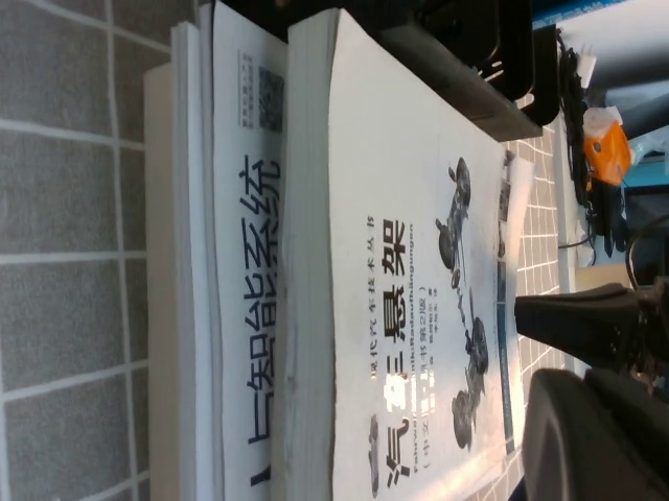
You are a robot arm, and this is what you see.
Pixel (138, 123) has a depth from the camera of 10.0 in.
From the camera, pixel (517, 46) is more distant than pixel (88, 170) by 6.8 in.
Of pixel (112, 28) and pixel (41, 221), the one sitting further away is pixel (112, 28).
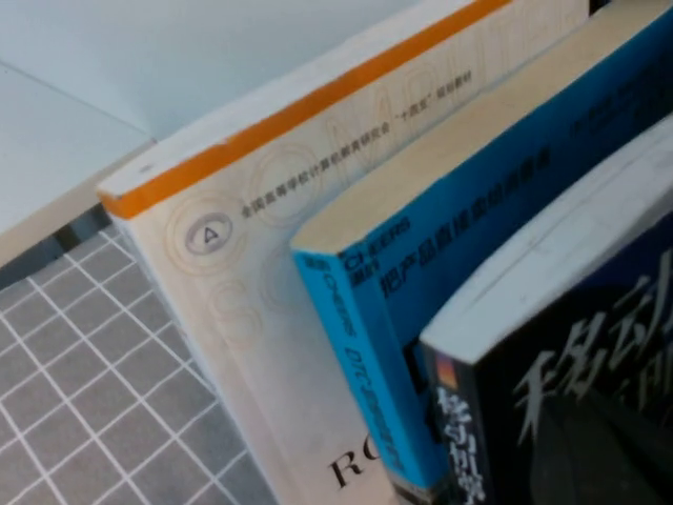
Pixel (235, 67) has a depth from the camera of 19.8 in.
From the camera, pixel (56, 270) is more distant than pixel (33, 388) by 3.6 in.
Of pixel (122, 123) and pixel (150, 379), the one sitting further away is pixel (122, 123).
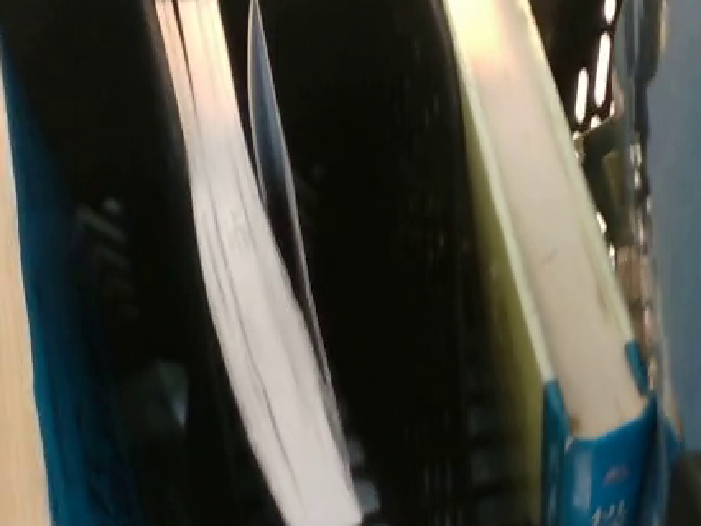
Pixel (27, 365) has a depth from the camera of 8.8 in.
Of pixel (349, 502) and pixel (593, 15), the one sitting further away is pixel (593, 15).
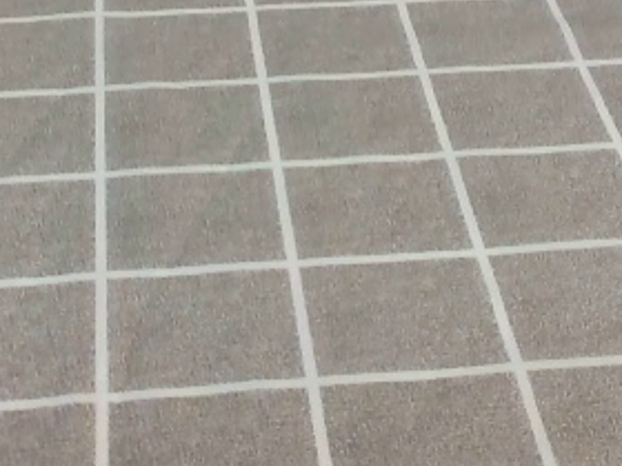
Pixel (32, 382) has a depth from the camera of 12.9 in.
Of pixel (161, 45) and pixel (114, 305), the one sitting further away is pixel (161, 45).
